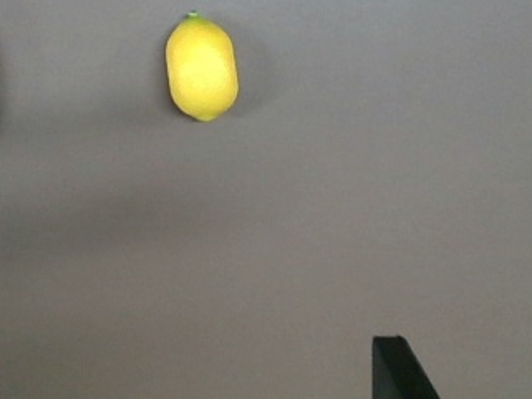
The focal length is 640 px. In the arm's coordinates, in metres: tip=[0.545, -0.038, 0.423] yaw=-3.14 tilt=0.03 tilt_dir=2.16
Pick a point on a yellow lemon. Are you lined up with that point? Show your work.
Yellow lemon: at (201, 68)
Spot straight below the gripper: (203, 120)
Offset right in the picture ≈ -0.001 m
Offset up in the picture ≈ 0.046 m
Picture right, in the arm's axes = (cos(yaw), sin(yaw)) = (cos(-3.14), sin(-3.14)) = (-1.000, -0.002)
Picture up, in the arm's axes = (-sin(yaw), cos(yaw)) = (0.002, -1.000)
Move = offset right × picture right + offset up × picture up = -0.001 × (-1.000, -0.002) + 0.046 × (0.002, -1.000) = (0.001, -0.046) m
Target = tip + move = (0.545, -0.038) + (0.001, -0.046) = (0.546, -0.084) m
Length of the move = √(0.001² + (-0.046)²) = 0.046 m
Lined up (within 0.02 m)? 0.046 ≥ 0.02, so no
